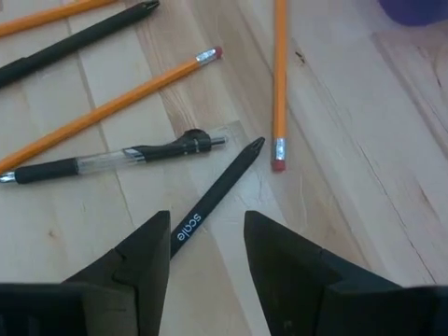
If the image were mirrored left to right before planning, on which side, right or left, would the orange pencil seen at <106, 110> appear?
right

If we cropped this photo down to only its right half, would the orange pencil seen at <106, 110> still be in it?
no

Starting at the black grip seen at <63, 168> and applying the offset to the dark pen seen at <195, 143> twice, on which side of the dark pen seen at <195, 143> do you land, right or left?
right

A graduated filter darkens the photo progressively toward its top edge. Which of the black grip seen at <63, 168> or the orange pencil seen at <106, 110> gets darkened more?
the orange pencil

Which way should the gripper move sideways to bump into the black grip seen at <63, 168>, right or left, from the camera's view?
left

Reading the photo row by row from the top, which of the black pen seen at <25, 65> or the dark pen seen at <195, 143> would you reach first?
the black pen

